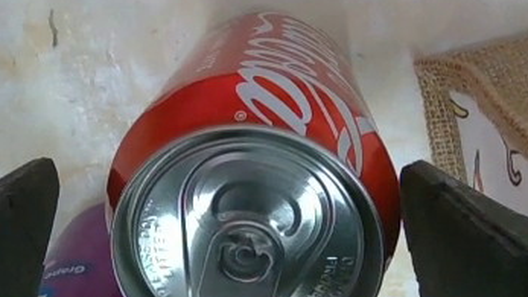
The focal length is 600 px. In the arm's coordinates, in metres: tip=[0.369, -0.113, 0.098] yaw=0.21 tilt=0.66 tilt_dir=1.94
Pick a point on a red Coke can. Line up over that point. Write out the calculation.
Red Coke can: pixel (253, 191)
Spot straight below the gripper: (229, 177)
Gap right in the picture ≈ 0.009 m
Gap up in the picture ≈ 0.006 m, ignoring height (the point only appears below the landing spot because of the viewpoint)
Picture right, in the arm's axes = (cos(yaw), sin(yaw)) = (cos(0.21), sin(0.21)) = (0.978, 0.208)
Picture up, in the arm's axes = (-sin(yaw), cos(yaw)) = (-0.208, 0.978)
Move = gap right · picture right + gap up · picture up = 0.009 · (0.978, 0.208) + 0.006 · (-0.208, 0.978) = (0.008, 0.008) m
New position = tip + move = (0.369, -0.113) + (0.008, 0.008) = (0.377, -0.105) m
Distance to move = √(0.008² + 0.008²) = 0.011 m
Lined up before moving (within 0.02 m)? 0.011 < 0.02, so yes
